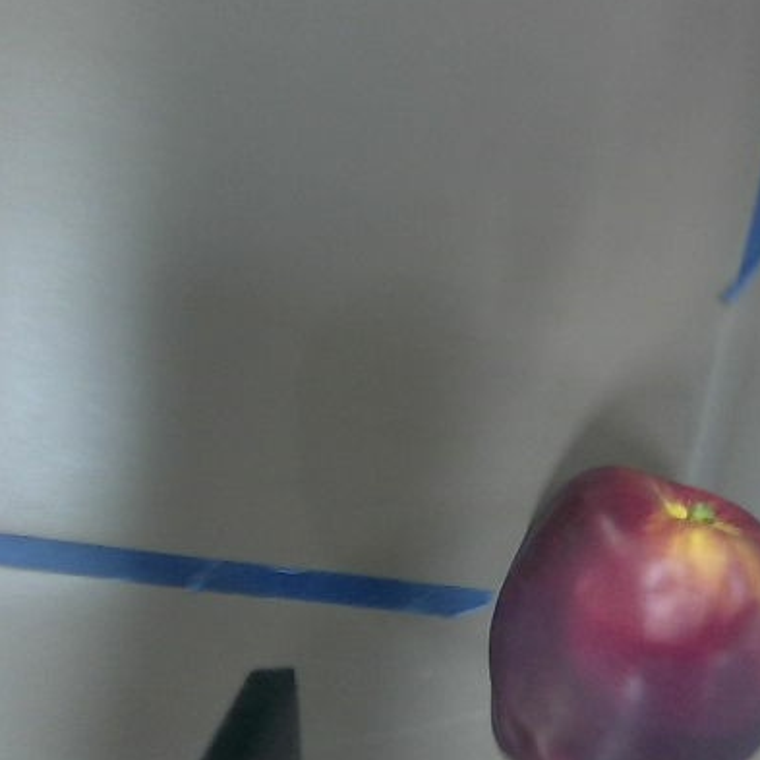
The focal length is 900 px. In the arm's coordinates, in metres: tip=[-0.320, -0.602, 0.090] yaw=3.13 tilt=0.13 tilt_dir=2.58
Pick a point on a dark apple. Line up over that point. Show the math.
Dark apple: at (652, 621)
Spot straight below the gripper: (504, 501)
Gap right in the picture ≈ 0.030 m
Gap up in the picture ≈ -0.015 m
Picture right, in the arm's axes = (cos(yaw), sin(yaw)) = (cos(3.13), sin(3.13)) = (-1.000, 0.012)
Picture up, in the arm's axes = (-sin(yaw), cos(yaw)) = (-0.012, -1.000)
Move = gap right · picture right + gap up · picture up = 0.030 · (-1.000, 0.012) + (-0.015) · (-0.012, -1.000) = (-0.030, 0.015) m
Target = tip + move = (-0.320, -0.602) + (-0.030, 0.015) = (-0.350, -0.587) m
Distance to move = √((-0.030)² + 0.015²) = 0.034 m
Lined up before the move (within 0.02 m)? 0.034 ≥ 0.02, so no
